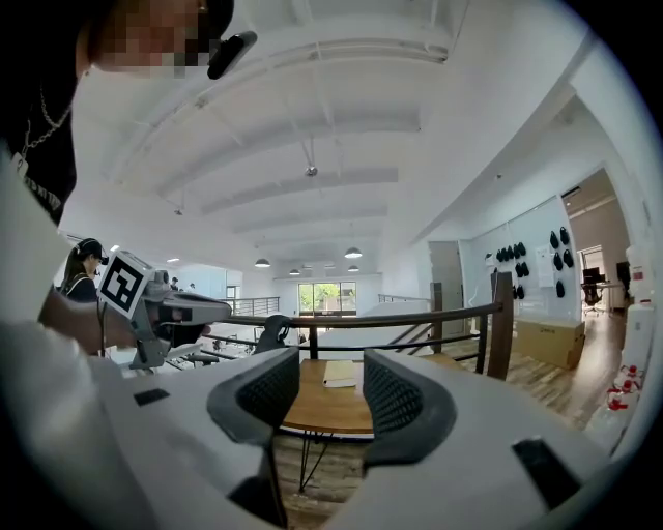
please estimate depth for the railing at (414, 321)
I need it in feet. 3.3
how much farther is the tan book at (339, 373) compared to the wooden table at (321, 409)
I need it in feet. 0.7
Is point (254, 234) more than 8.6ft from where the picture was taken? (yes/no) Yes
